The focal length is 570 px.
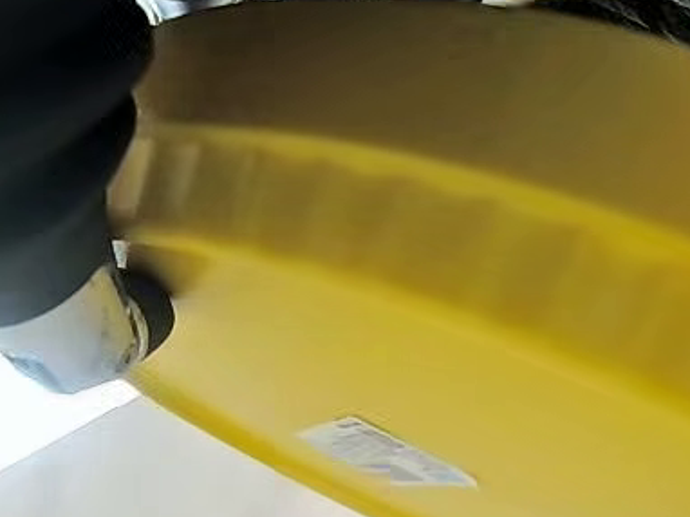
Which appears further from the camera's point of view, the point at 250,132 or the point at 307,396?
the point at 307,396

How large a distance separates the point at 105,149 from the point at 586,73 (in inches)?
2.17

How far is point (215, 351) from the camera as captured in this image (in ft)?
0.459

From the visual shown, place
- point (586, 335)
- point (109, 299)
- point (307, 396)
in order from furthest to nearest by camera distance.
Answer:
point (307, 396), point (109, 299), point (586, 335)

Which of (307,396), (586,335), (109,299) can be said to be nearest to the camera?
(586,335)

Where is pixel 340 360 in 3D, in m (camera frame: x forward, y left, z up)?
(0.117, 0.001, -0.021)

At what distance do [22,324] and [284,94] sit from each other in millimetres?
49

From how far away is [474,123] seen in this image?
0.065 m

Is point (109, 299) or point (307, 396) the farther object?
point (307, 396)

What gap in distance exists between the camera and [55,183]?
61 millimetres

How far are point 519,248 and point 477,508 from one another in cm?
14.3

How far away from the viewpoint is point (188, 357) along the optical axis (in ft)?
0.505

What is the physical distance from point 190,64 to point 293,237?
0.099 ft

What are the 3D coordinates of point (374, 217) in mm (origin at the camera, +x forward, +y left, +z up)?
(67, -3, 5)

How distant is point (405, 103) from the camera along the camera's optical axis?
0.067 m

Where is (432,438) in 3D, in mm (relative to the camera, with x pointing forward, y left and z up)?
(138, -19, -42)

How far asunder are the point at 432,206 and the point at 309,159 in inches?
0.62

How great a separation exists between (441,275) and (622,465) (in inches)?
2.75

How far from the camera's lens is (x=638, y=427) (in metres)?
0.095

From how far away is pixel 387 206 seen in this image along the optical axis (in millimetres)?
66

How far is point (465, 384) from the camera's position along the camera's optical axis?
105 mm

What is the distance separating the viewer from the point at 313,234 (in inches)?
2.70

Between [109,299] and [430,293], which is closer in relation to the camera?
[430,293]
